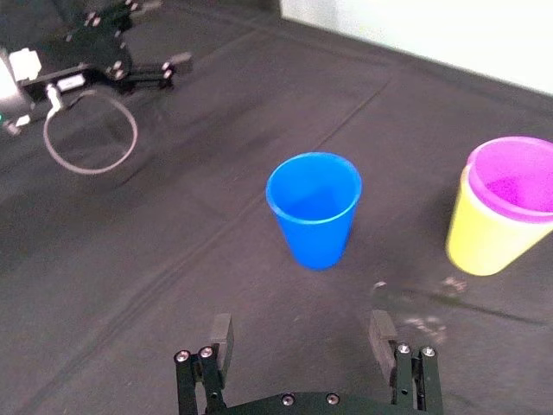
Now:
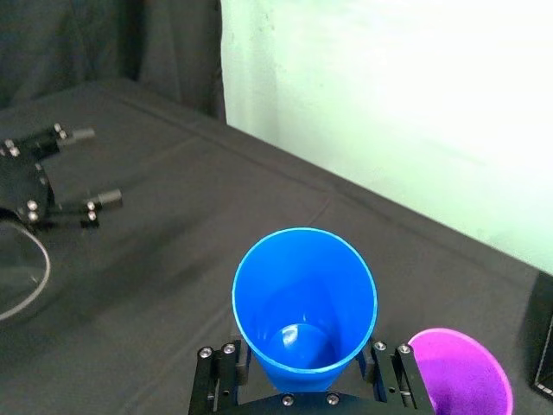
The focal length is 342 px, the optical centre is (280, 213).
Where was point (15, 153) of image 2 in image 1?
[96, 22]
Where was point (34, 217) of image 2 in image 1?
[119, 76]
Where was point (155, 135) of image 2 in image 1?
[214, 33]
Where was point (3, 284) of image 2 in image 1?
[101, 157]
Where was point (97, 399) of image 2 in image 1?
[187, 235]
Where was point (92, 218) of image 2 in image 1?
[166, 76]
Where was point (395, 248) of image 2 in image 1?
[465, 111]
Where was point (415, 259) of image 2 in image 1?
[487, 120]
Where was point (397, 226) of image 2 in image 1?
[468, 92]
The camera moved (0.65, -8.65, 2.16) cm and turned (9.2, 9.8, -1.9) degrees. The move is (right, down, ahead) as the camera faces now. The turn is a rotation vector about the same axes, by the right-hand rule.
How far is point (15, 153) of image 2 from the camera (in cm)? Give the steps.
In image 1: (96, 22)
Lens distortion: small
Corrected for the turn = (96, 22) rotated by (-9.2, -9.8, 1.9) degrees = (37, 65)
Disparity in y = 65 - 153 = -88 px
Pixels from centre = 65 - 213 = -148 px
Depth = (focal length * move down - pixels from centre * move ahead) / disparity = (342 * (-8.65) - (-148) * 2.16) / (-88) = (-2958.3 - (-319.68)) / (-88) = -2638.62 / (-88) = 30.0 cm
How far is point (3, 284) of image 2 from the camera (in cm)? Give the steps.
In image 1: (101, 157)
Lens distortion: small
Corrected for the turn = (101, 157) rotated by (-9.2, -9.8, 1.9) degrees = (23, 202)
Disparity in y = 202 - 284 = -82 px
Pixels from centre = 202 - 213 = -11 px
Depth = (focal length * move down - pixels from centre * move ahead) / disparity = (342 * (-8.65) - (-11) * 2.16) / (-82) = (-2958.3 - (-23.76)) / (-82) = -2934.54 / (-82) = 35.8 cm
